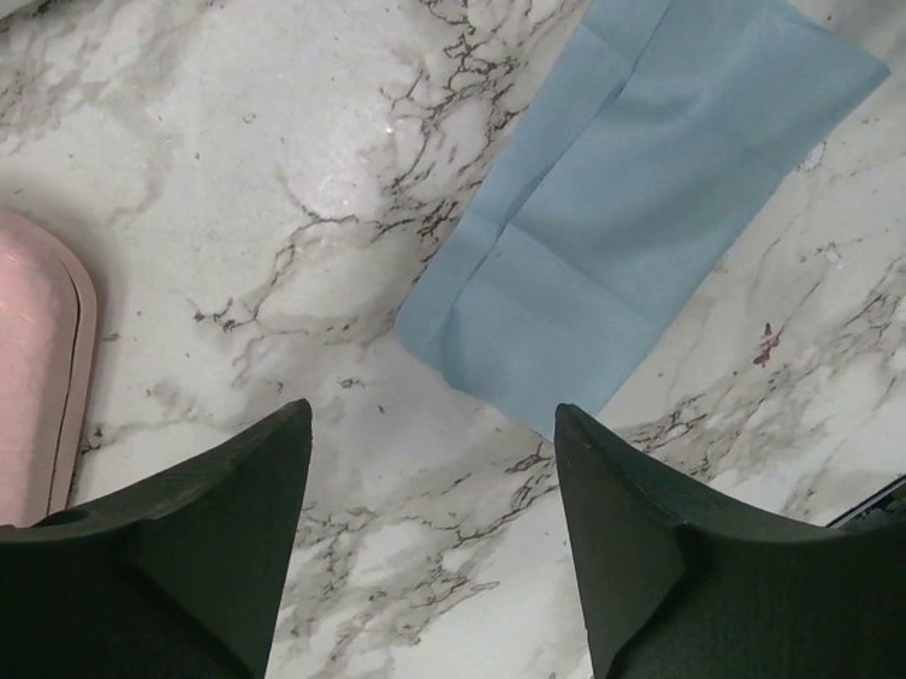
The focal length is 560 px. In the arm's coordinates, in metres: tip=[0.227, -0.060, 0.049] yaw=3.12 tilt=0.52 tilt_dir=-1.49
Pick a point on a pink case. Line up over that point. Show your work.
Pink case: pixel (48, 303)
Spot straight below the gripper: (444, 362)
Error right in the image ≈ -0.110 m
Error up in the image ≈ 0.028 m
Image right, in the arm's axes = (cos(yaw), sin(yaw)) = (cos(3.12), sin(3.12)) = (-1.000, 0.022)
Image up, in the arm's axes = (-sin(yaw), cos(yaw)) = (-0.022, -1.000)
Move = error right × image right + error up × image up = -0.110 × (-1.000, 0.022) + 0.028 × (-0.022, -1.000) = (0.109, -0.030) m
Target = tip + move = (0.227, -0.060) + (0.109, -0.030) = (0.336, -0.090) m
Distance to move = √(0.109² + (-0.030)²) = 0.113 m
Lined up before moving (within 0.02 m)? 0.113 ≥ 0.02, so no
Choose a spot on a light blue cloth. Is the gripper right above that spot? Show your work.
Light blue cloth: pixel (674, 112)
Spot straight below the gripper: (444, 362)
Error right in the image ≈ 0.064 m
Error up in the image ≈ 0.077 m
Image right, in the arm's axes = (cos(yaw), sin(yaw)) = (cos(3.12), sin(3.12)) = (-1.000, 0.022)
Image up, in the arm's axes = (-sin(yaw), cos(yaw)) = (-0.022, -1.000)
Move = error right × image right + error up × image up = 0.064 × (-1.000, 0.022) + 0.077 × (-0.022, -1.000) = (-0.066, -0.076) m
Target = tip + move = (0.227, -0.060) + (-0.066, -0.076) = (0.161, -0.136) m
Distance to move = √((-0.066)² + (-0.076)²) = 0.101 m
Lined up (within 0.02 m)? 0.101 ≥ 0.02, so no
